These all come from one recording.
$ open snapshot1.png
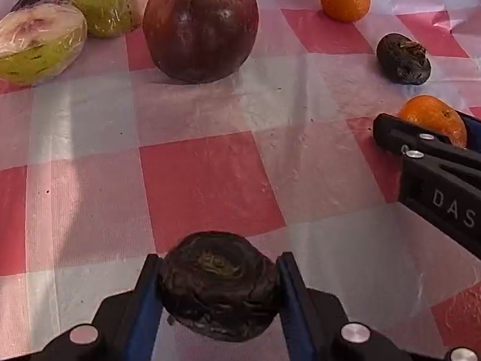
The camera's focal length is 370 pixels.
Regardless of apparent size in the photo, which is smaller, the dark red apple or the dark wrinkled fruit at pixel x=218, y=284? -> dark wrinkled fruit
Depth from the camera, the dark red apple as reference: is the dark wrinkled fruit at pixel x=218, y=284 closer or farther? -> closer
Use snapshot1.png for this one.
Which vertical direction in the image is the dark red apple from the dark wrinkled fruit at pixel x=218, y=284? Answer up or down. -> up
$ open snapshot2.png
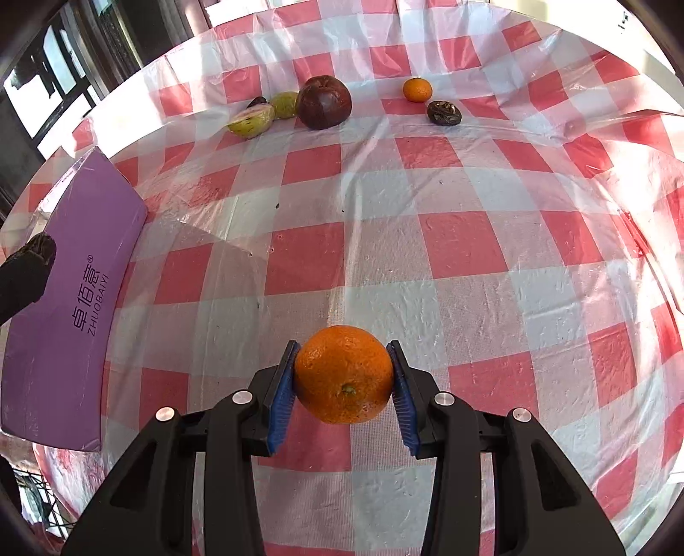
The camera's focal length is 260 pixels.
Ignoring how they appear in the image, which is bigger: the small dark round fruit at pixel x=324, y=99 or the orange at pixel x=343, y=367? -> small dark round fruit
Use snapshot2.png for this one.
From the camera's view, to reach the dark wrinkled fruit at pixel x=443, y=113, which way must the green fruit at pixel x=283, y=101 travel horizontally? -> right
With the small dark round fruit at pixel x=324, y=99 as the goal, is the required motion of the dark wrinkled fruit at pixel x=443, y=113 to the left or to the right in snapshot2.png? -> left
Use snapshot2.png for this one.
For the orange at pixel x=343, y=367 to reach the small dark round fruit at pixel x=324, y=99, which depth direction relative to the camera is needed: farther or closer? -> farther
